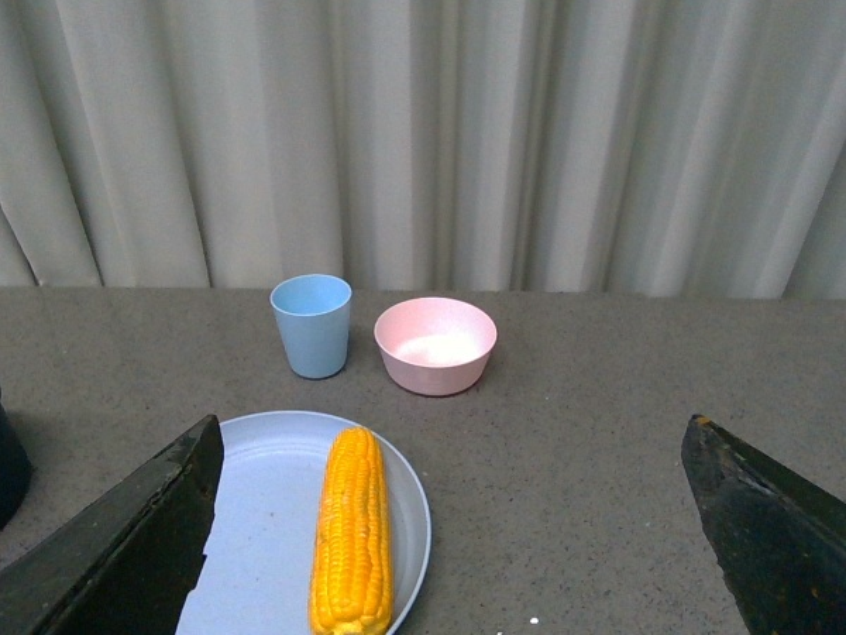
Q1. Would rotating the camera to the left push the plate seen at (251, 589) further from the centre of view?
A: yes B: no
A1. B

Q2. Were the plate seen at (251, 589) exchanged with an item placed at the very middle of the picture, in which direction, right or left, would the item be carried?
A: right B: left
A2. B

